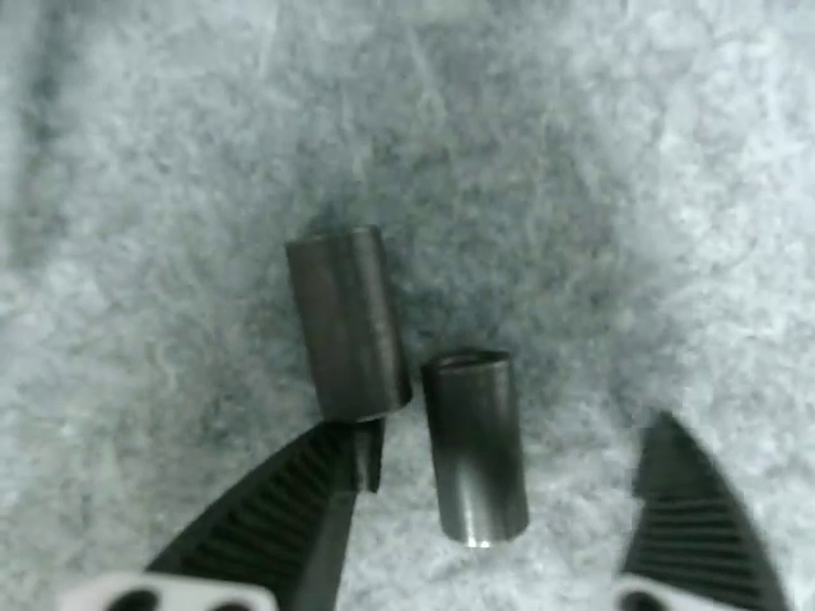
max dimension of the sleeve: 36mm.
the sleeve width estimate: 16mm.
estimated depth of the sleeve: 100mm.
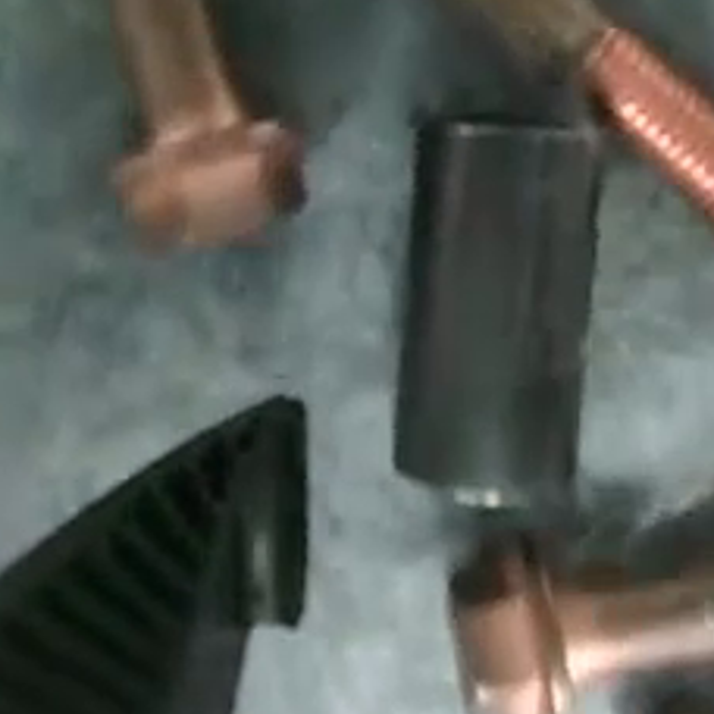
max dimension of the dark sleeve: 36mm.
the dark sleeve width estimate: 17mm.
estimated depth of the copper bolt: 135mm.
